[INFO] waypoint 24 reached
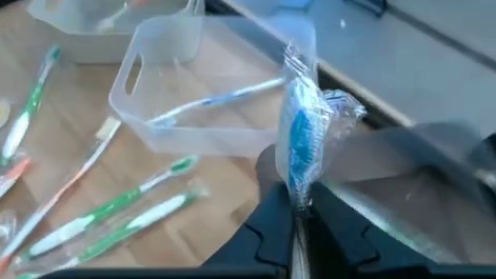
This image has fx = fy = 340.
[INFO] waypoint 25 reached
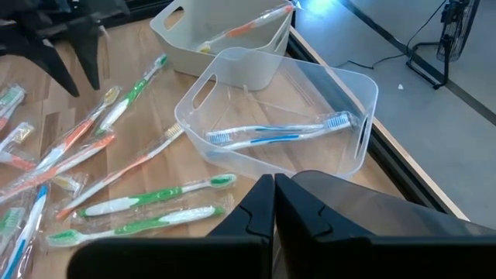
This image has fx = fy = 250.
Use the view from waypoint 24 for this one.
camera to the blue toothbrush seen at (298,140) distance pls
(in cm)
Maybe 9.4 cm.
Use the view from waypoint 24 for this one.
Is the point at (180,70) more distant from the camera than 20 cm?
yes
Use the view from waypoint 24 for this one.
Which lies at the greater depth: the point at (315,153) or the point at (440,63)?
It's the point at (440,63).
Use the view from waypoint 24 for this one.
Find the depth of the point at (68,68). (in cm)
Looks like 47.2 cm.
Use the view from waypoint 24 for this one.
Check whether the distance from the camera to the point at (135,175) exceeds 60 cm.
no
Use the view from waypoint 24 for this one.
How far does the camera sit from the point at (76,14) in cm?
That's 49.5 cm.
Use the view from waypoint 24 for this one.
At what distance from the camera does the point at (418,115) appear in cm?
It's about 141.3 cm away.
